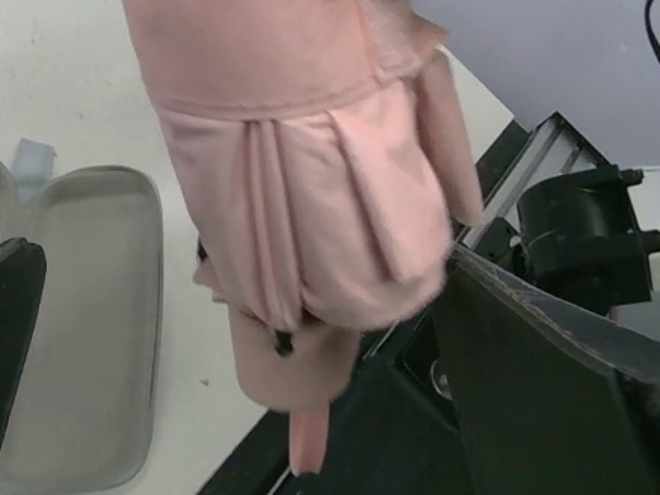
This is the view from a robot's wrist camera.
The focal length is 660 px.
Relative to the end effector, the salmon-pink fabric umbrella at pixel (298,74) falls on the right.
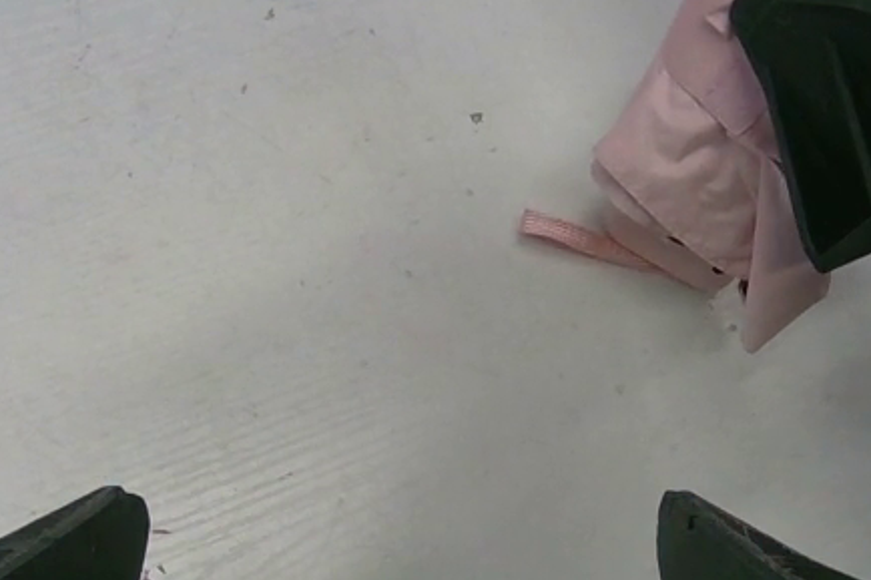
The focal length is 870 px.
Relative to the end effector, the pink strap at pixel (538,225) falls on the right.
